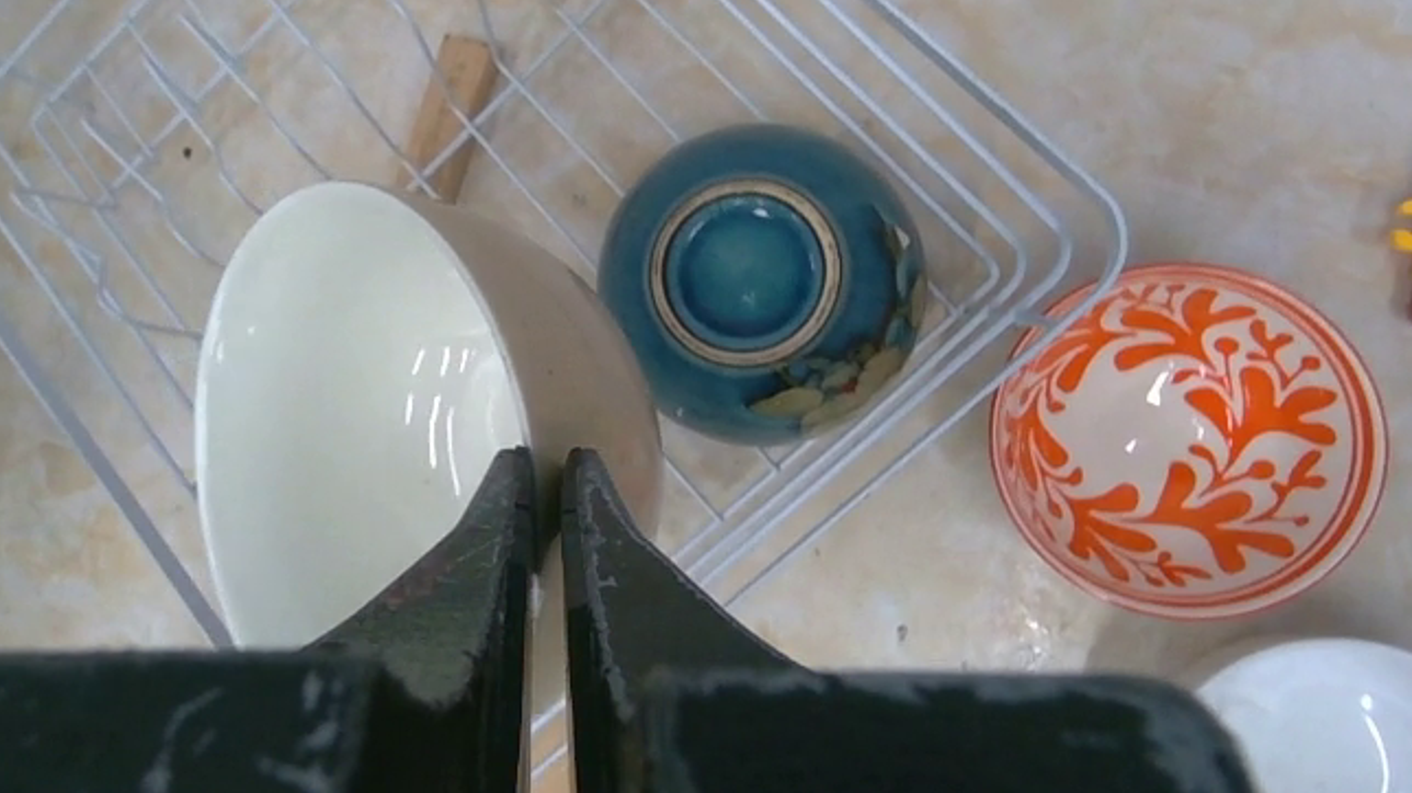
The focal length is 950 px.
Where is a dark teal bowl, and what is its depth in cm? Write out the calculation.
Position in the image: (761, 283)
Endpoints: (694, 138), (842, 422)
Apparent size = √((842 − 694)² + (422 − 138)²) = 320 px
True size ≈ 10.8 cm
Distance from the camera = focal length × true size / apparent size = 950 × 10.8 / 320 = 32.1 cm
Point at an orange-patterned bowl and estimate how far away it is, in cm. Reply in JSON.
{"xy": [1189, 421], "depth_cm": 34.1}
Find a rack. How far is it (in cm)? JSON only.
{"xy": [143, 97], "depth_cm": 48.0}
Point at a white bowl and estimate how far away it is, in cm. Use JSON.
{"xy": [413, 349], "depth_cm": 20.4}
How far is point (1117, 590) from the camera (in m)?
0.307
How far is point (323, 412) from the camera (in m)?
0.205
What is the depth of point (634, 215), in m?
0.320
